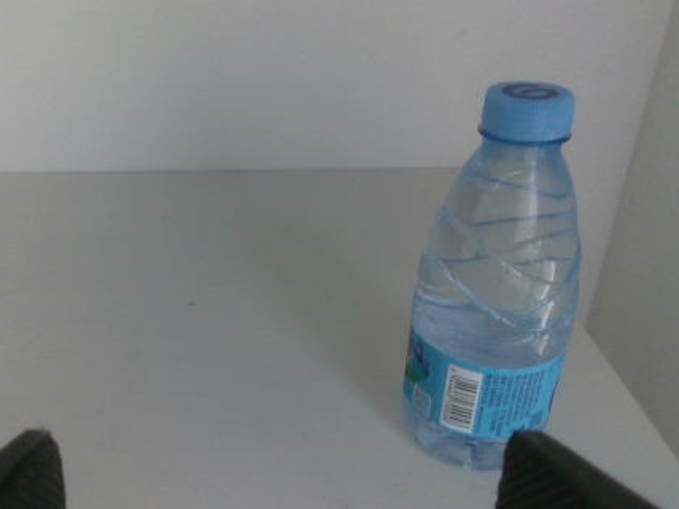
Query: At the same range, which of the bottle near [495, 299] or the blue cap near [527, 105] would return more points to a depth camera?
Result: the bottle
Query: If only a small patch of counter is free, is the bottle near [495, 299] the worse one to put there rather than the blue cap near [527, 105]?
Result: yes
